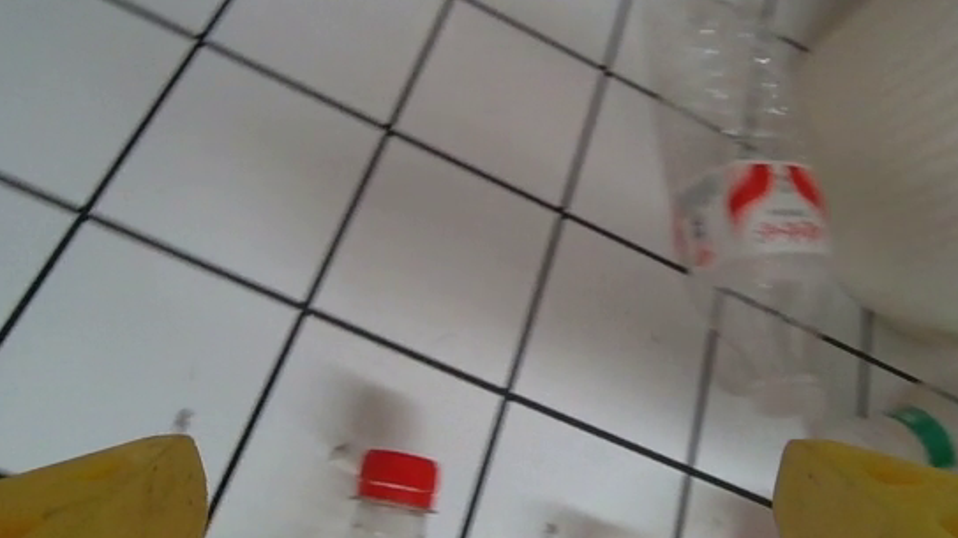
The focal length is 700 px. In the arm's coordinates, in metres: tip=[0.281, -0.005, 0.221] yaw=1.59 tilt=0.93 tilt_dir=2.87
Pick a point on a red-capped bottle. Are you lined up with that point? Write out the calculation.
Red-capped bottle: pixel (381, 531)
Where the gripper would land if lowered vertically: (299, 504)
Gap right in the image ≈ 0.034 m
Gap up in the image ≈ -0.011 m
Image right, in the arm's axes = (cos(yaw), sin(yaw)) = (cos(1.59), sin(1.59)) = (-0.019, 1.000)
Image up, in the arm's axes = (-sin(yaw), cos(yaw)) = (-1.000, -0.019)
Move = gap right × image right + gap up × image up = 0.034 × (-0.019, 1.000) + (-0.011) × (-1.000, -0.019) = (0.010, 0.034) m
New position = tip + move = (0.281, -0.005) + (0.010, 0.034) = (0.291, 0.029) m
Distance to move = √(0.010² + 0.034²) = 0.035 m
Lined up (within 0.02 m)? 0.035 ≥ 0.02, so no
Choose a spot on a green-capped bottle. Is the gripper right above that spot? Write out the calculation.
Green-capped bottle: pixel (925, 434)
Where the gripper would land if lowered vertically: (299, 504)
Gap right in the image ≈ 0.288 m
Gap up in the image ≈ 0.031 m
Image right, in the arm's axes = (cos(yaw), sin(yaw)) = (cos(1.59), sin(1.59)) = (-0.019, 1.000)
Image up, in the arm's axes = (-sin(yaw), cos(yaw)) = (-1.000, -0.019)
Move = gap right × image right + gap up × image up = 0.288 × (-0.019, 1.000) + 0.031 × (-1.000, -0.019) = (-0.036, 0.287) m
New position = tip + move = (0.281, -0.005) + (-0.036, 0.287) = (0.245, 0.282) m
Distance to move = √((-0.036)² + 0.287²) = 0.289 m
Lined up (within 0.02 m)? 0.289 ≥ 0.02, so no
